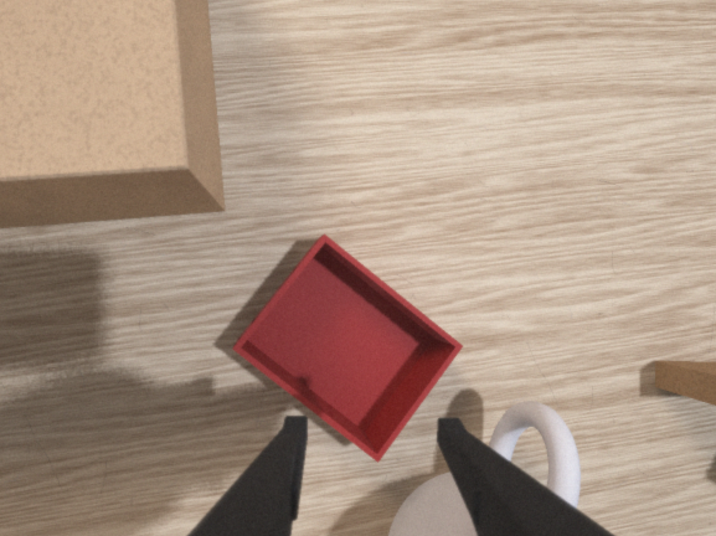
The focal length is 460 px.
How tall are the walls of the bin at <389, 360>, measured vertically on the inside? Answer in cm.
2.5 centimetres
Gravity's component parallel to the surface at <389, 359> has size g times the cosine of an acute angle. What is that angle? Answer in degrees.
90°
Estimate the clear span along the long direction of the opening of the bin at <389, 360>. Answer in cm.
7.0 centimetres
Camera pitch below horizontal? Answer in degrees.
80°
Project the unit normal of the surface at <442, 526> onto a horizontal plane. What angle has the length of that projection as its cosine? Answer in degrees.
7°
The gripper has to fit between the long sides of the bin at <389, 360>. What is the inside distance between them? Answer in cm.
5.4 centimetres
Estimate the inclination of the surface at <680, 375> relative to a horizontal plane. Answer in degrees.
90°
